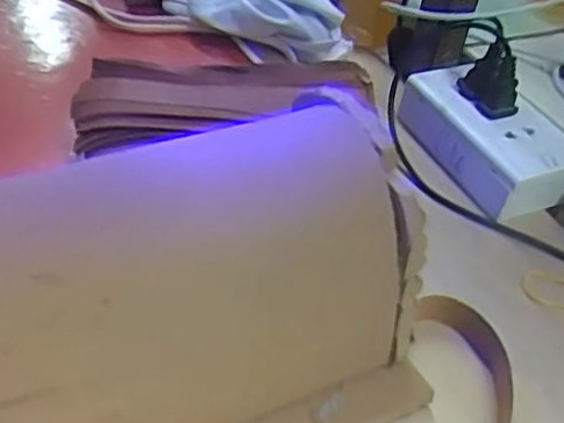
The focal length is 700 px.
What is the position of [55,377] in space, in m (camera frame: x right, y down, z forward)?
(-0.080, 0.058, 0.245)

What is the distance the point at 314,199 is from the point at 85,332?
107mm

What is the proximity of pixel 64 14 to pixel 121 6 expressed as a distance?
4.9cm

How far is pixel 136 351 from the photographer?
0.259 metres

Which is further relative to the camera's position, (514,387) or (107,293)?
(514,387)

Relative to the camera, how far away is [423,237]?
0.302m

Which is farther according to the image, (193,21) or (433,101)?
(193,21)

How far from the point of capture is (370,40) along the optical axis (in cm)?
58.3

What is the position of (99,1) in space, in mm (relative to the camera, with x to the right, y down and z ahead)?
(-156, -179, 593)

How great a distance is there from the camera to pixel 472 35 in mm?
542

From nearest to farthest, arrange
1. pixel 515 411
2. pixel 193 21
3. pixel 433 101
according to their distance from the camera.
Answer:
pixel 515 411 < pixel 433 101 < pixel 193 21

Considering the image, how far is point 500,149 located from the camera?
45.6 cm

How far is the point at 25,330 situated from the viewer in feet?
0.774

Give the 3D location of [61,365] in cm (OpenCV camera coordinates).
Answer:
(-7.8, 5.4, 24.5)

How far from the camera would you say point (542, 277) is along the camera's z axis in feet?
1.356

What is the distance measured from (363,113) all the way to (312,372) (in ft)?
0.395

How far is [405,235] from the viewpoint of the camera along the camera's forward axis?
0.301 metres

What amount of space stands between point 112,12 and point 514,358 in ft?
1.339

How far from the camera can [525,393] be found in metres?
0.351

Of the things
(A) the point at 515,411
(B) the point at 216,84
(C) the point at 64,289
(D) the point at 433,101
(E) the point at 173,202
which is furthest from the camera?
(D) the point at 433,101

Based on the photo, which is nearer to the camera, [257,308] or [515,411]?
[257,308]

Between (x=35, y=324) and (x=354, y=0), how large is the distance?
1.357ft
